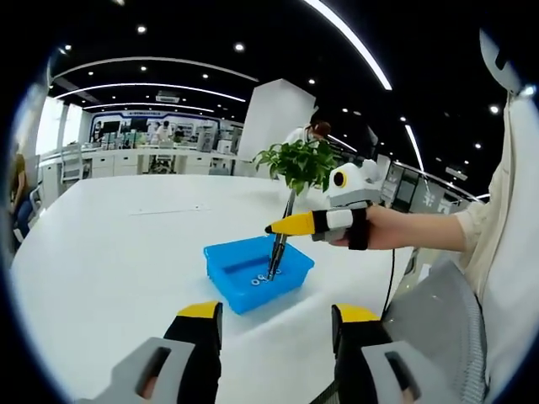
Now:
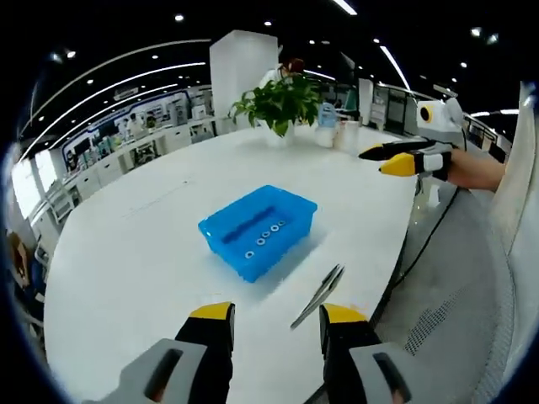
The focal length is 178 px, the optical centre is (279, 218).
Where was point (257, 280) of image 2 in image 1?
[244, 314]
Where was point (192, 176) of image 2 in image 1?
[205, 204]
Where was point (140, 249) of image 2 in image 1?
[138, 248]
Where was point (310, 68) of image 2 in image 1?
[336, 135]
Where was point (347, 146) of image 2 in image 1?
hidden
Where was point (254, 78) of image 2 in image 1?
[284, 132]
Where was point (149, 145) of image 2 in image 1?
[169, 158]
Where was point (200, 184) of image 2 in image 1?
[210, 214]
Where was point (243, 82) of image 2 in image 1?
[274, 132]
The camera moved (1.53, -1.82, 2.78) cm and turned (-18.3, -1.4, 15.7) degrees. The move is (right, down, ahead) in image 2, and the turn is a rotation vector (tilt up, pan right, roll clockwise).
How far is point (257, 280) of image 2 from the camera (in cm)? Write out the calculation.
In image 1: (244, 314)
Lens distortion: too large to triangulate
Depth ≈ 24.3 cm
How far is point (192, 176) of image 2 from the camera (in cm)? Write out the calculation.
In image 1: (205, 204)
Lens distortion: too large to triangulate
Depth ≈ 54.7 cm
